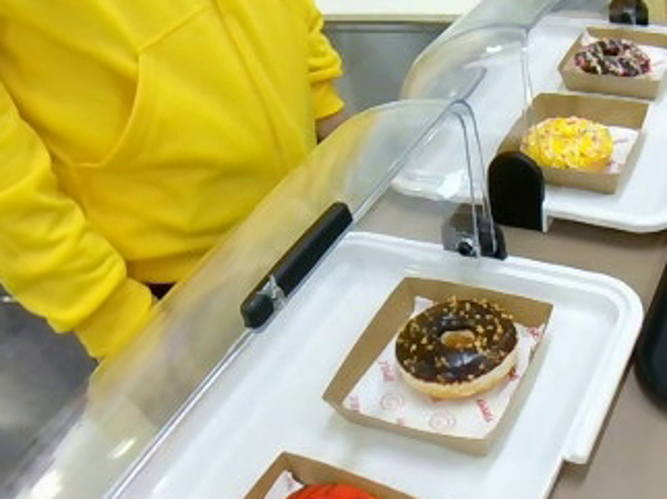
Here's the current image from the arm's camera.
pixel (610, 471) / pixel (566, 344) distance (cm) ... 12
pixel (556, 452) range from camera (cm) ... 48
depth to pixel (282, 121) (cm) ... 74
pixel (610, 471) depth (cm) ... 47
